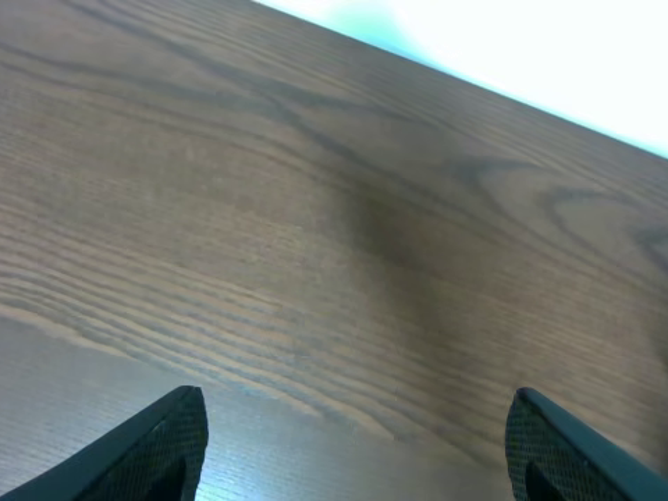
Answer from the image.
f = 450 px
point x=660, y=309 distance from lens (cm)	42.6
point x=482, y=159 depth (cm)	44.1
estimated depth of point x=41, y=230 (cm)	37.5
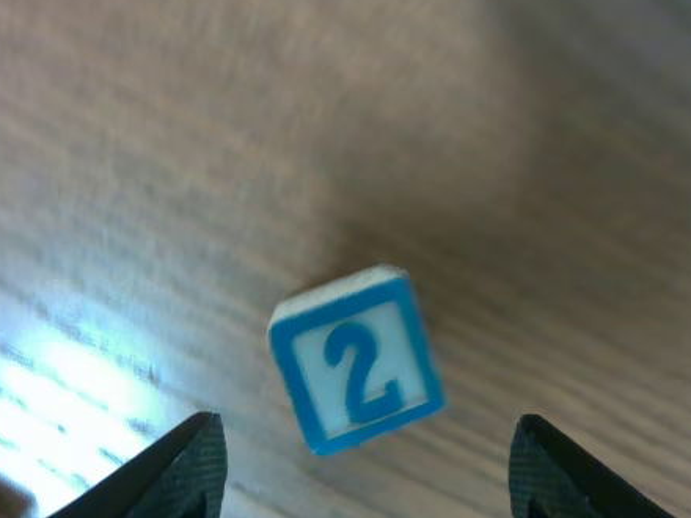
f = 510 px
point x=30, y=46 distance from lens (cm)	12.5
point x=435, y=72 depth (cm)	13.2
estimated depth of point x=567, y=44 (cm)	13.4
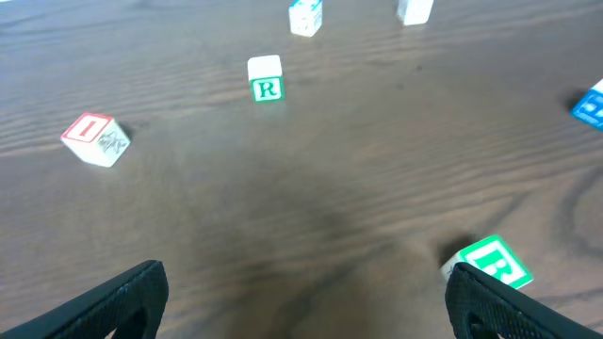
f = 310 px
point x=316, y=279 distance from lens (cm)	20.0
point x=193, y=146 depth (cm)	27.0
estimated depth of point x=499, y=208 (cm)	22.4
